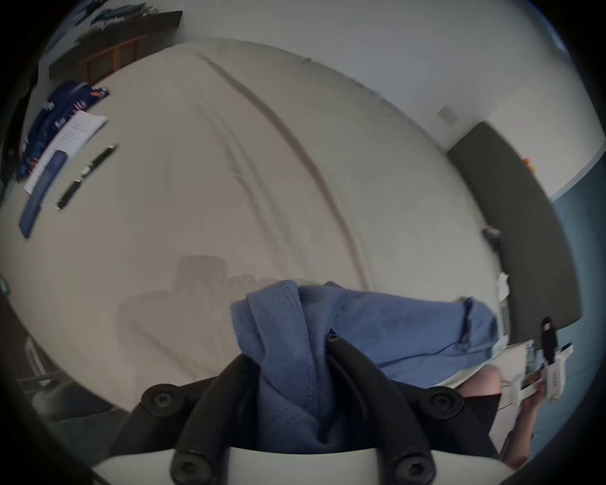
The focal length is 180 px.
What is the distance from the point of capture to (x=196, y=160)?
0.213m

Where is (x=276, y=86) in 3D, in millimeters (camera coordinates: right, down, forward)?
(-76, -437, 395)

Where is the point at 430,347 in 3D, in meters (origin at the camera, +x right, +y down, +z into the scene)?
(0.202, 0.165, 0.216)

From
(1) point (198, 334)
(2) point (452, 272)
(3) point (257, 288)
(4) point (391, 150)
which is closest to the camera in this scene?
(1) point (198, 334)

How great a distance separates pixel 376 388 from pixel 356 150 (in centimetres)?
42.7

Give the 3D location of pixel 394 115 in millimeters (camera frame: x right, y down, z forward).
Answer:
(476, -669, 751)

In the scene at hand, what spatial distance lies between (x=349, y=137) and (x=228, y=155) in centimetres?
30.0

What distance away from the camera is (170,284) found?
15.1 cm

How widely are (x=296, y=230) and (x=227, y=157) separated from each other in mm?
147

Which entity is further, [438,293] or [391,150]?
[391,150]

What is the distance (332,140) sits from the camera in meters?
0.353

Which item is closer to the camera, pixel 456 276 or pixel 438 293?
pixel 438 293

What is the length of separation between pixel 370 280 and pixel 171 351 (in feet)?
0.816

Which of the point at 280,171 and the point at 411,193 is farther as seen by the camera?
the point at 411,193

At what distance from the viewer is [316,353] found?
0.078m

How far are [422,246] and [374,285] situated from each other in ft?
0.569

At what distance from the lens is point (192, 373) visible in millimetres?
125

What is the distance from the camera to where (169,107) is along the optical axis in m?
0.231

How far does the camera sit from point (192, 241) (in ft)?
0.582

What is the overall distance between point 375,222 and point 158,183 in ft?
1.065

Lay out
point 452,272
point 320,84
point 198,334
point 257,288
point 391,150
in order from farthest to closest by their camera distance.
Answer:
1. point 320,84
2. point 391,150
3. point 452,272
4. point 257,288
5. point 198,334

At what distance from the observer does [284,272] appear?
0.203 metres

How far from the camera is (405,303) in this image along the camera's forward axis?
222 millimetres
